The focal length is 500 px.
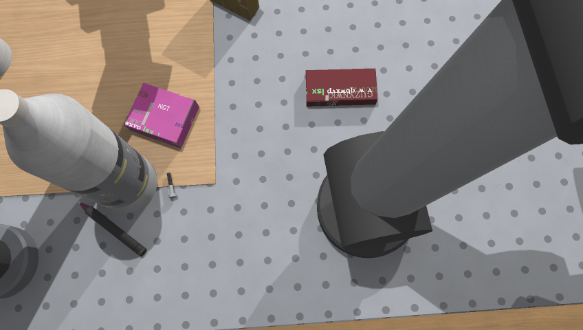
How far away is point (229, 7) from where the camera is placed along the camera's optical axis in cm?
79.1

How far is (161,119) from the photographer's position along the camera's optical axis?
0.729 metres

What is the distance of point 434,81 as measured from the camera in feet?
1.155

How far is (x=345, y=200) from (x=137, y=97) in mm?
364

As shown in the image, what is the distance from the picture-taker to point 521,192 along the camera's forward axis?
0.714 metres

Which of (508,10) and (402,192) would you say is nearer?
(508,10)

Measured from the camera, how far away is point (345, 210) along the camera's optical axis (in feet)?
1.873

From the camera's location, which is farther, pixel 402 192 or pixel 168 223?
pixel 168 223

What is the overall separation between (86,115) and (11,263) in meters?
0.302

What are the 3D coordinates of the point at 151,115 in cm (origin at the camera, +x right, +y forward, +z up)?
(-20.5, 73.2, 7.3)

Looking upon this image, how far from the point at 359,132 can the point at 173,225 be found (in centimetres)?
30.5

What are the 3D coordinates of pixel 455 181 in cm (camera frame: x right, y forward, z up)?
(12.9, 39.4, -1.3)

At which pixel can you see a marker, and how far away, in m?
[113,229], 0.709 m

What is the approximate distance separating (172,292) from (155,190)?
0.149 m

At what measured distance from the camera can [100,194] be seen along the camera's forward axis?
1.986 ft

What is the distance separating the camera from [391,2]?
0.799 metres

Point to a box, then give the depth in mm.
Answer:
(161, 115), 731 mm

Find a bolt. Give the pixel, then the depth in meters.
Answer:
[170,187], 0.724 meters

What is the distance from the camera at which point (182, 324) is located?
0.686 meters

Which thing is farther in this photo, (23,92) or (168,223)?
(23,92)
